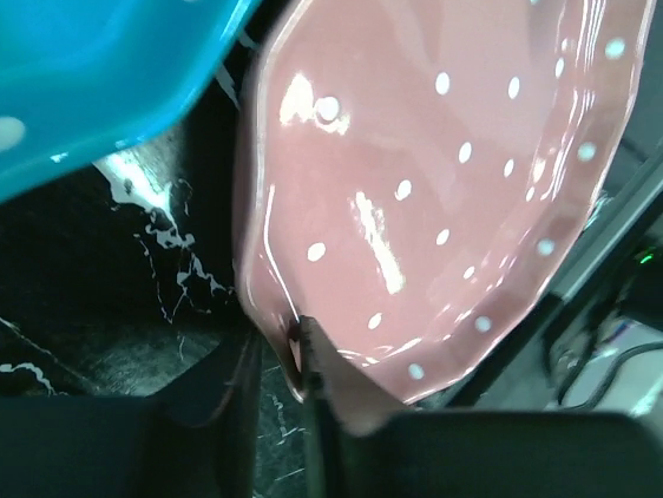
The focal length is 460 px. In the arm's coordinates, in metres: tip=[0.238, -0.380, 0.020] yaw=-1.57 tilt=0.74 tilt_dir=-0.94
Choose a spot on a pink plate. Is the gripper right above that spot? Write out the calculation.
Pink plate: at (435, 117)
Spot straight below the gripper: (281, 322)
Gap right in the picture ≈ 0.057 m
Gap up in the picture ≈ 0.061 m
Picture right, in the arm's axes = (cos(yaw), sin(yaw)) = (cos(-1.57), sin(-1.57)) = (0.001, -1.000)
Picture up, in the arm's axes = (-sin(yaw), cos(yaw)) = (1.000, 0.001)
Move = gap right × picture right + gap up × picture up = 0.057 × (0.001, -1.000) + 0.061 × (1.000, 0.001) = (0.061, -0.057) m
Target = tip + move = (0.238, -0.380) + (0.061, -0.057) = (0.299, -0.437) m
Length of the move = √(0.061² + (-0.057)²) = 0.083 m
Lined up (within 0.02 m)? 0.083 ≥ 0.02, so no
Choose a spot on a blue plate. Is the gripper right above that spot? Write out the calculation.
Blue plate: at (40, 74)
Spot straight below the gripper: (281, 322)
Gap right in the picture ≈ -0.057 m
Gap up in the picture ≈ 0.077 m
Picture right, in the arm's axes = (cos(yaw), sin(yaw)) = (cos(-1.57), sin(-1.57)) = (0.001, -1.000)
Picture up, in the arm's axes = (-sin(yaw), cos(yaw)) = (1.000, 0.001)
Move = gap right × picture right + gap up × picture up = -0.057 × (0.001, -1.000) + 0.077 × (1.000, 0.001) = (0.077, 0.057) m
Target = tip + move = (0.238, -0.380) + (0.077, 0.057) = (0.315, -0.323) m
Length of the move = √(0.077² + 0.057²) = 0.096 m
Lined up (within 0.02 m)? 0.096 ≥ 0.02, so no
